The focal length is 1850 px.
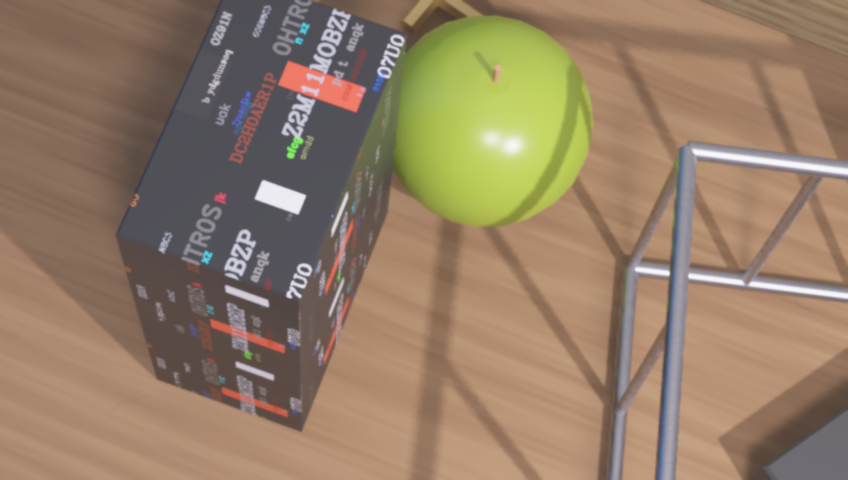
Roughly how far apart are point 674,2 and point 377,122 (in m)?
0.23

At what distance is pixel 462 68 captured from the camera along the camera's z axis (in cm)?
68.3

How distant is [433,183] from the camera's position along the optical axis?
690 mm

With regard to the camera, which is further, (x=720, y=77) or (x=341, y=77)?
(x=720, y=77)

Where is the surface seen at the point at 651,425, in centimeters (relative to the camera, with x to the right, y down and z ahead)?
(8.8, 7.2, 71.6)

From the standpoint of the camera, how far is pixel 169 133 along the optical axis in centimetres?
57.3

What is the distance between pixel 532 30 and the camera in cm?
70.1

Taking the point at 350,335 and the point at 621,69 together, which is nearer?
the point at 350,335

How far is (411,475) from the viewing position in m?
0.70

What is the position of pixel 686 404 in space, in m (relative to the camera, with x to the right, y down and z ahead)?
(0.102, 0.064, 0.720)

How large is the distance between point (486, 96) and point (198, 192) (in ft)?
0.49

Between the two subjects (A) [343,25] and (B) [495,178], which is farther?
(B) [495,178]

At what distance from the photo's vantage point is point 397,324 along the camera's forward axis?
2.377 feet

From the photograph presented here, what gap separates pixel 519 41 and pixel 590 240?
9.5cm

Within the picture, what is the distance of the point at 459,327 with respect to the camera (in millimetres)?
725

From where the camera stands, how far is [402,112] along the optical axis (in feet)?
2.27

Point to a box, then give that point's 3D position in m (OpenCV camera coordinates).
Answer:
(264, 202), at (-0.049, -0.012, 0.567)

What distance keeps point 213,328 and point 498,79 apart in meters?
0.14
